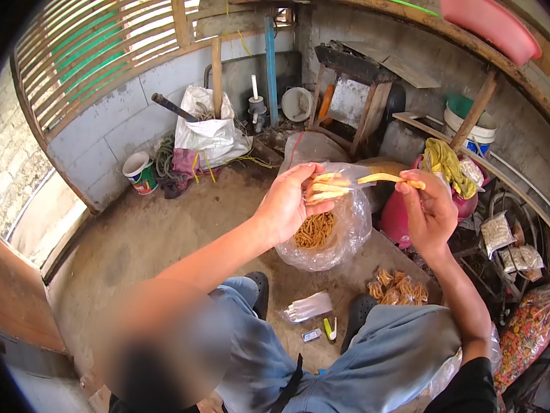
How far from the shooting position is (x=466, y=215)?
61.5cm

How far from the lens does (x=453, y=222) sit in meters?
0.182

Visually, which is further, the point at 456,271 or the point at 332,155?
the point at 332,155

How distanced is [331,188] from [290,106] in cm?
134.9

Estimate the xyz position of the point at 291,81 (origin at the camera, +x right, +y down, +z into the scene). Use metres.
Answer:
(0.114, -1.020, 1.499)

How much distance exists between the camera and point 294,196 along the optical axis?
0.276m

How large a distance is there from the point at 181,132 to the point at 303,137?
2.110ft

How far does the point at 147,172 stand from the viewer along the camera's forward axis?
99.7cm

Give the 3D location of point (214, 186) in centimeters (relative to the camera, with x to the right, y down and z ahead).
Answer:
(-32.1, -10.6, 108.3)

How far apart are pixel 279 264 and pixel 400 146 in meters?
0.904

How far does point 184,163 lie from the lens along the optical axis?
1004mm

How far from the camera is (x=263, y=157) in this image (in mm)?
1186

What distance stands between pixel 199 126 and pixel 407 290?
1161 mm

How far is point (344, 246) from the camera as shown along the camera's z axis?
2.224 feet

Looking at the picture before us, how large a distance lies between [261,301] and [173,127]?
113.4 centimetres

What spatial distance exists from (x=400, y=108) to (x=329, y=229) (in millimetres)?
908

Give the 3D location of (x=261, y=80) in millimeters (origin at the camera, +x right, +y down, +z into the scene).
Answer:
(-110, -890, 1307)

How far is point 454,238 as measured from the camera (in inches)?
33.82

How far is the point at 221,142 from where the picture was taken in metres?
1.060
